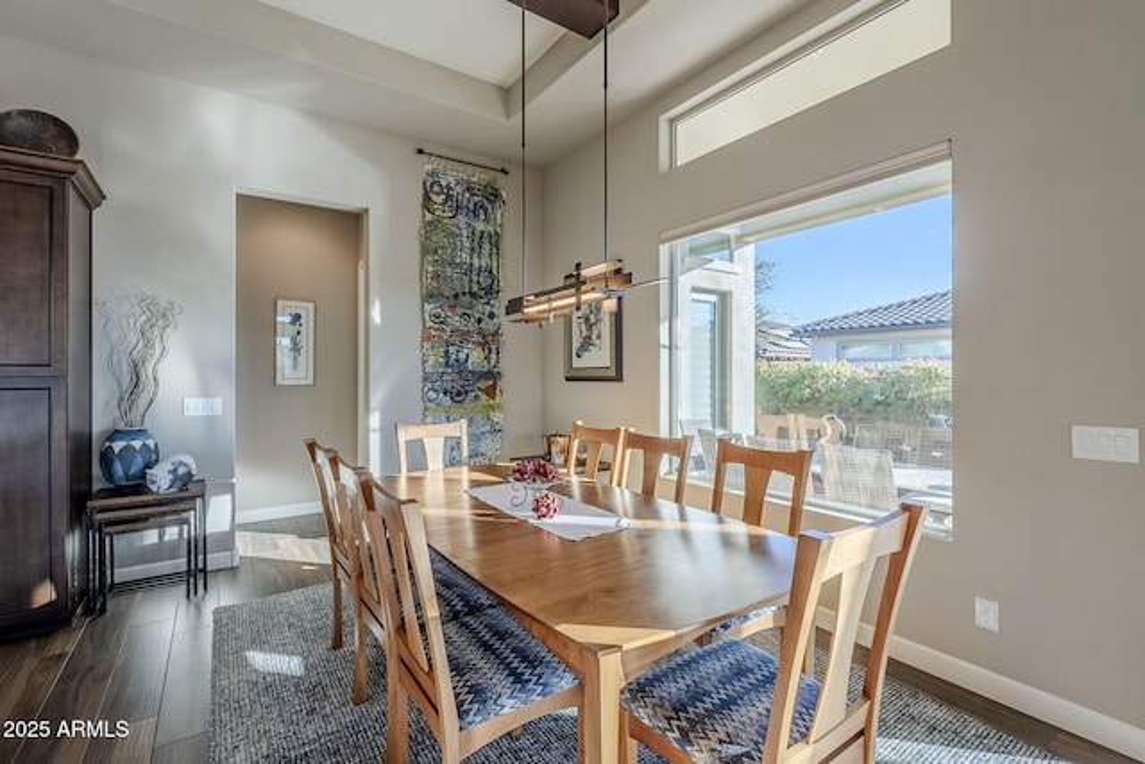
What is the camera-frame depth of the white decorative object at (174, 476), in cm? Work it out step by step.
Edges: (145, 473), (196, 473)
Actual span across the line of sight ≈ 29.9 cm
Span in the image = 196 - 145 = 51 px
Focal length ≈ 550 px
Distance = focal length * actual span / span in the image = 550 * 29.9 / 51 = 322.5 cm
